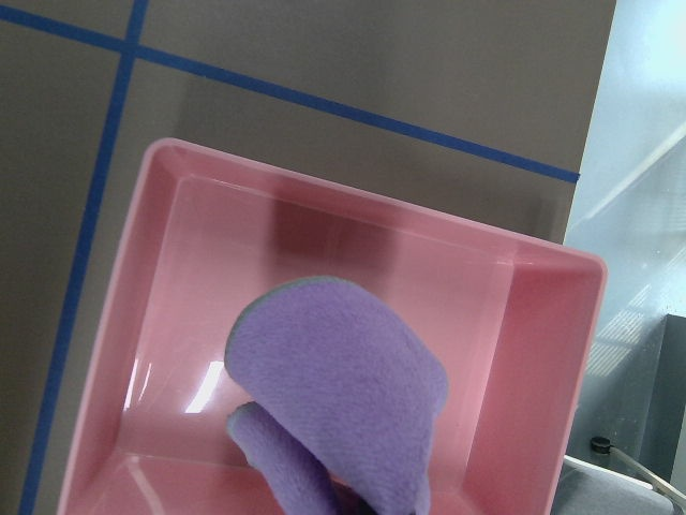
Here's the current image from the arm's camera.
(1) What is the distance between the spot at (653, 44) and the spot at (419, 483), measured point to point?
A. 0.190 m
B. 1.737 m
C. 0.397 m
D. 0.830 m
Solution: B. 1.737 m
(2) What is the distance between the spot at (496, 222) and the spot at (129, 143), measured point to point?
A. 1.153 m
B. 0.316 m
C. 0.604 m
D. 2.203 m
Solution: B. 0.316 m
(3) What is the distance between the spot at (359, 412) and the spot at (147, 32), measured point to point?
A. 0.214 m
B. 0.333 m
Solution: B. 0.333 m
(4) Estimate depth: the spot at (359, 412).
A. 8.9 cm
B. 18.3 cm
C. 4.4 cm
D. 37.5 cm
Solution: B. 18.3 cm
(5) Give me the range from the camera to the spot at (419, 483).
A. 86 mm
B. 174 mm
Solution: B. 174 mm
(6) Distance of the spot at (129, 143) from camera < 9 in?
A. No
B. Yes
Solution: A. No
